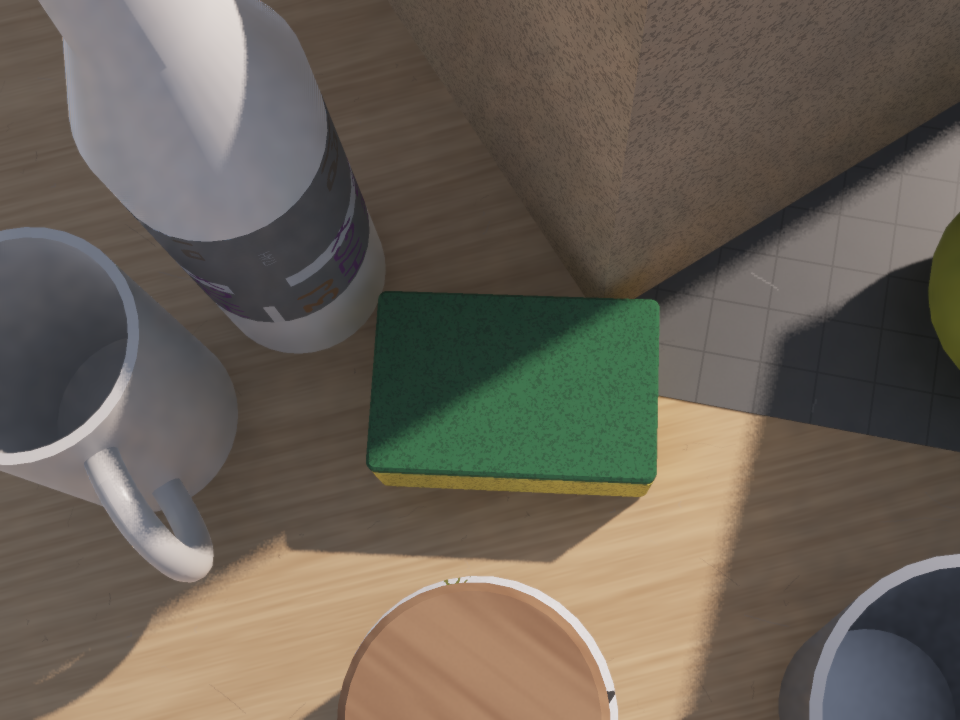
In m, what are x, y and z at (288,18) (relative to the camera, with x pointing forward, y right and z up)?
(0.450, -0.072, 0.129)

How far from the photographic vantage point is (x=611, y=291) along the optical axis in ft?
1.271

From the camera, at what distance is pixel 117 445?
326mm

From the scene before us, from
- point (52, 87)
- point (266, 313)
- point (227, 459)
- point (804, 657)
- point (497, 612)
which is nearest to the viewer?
point (497, 612)

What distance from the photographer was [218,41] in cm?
25.6

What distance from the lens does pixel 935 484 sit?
394 mm

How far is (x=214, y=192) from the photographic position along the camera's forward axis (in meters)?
0.281

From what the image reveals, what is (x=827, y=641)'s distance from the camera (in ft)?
0.928

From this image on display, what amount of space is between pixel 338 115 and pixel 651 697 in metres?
0.233

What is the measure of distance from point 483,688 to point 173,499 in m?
0.157

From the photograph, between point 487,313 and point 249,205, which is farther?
point 487,313

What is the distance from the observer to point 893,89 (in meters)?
0.361

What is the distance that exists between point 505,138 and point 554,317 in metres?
0.063

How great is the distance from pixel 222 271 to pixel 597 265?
0.380 feet

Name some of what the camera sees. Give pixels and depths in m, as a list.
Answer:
- sponge [515, 393]: 0.372 m

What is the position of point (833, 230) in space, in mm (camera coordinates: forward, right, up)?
(416, 124, 45)

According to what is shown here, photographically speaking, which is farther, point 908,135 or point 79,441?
point 908,135

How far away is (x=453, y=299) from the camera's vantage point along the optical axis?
1.247 feet
